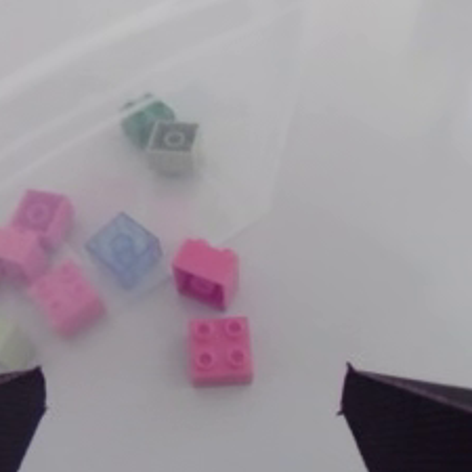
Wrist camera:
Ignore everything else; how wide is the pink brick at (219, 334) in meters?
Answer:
0.031
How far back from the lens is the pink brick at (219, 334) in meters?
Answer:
0.243
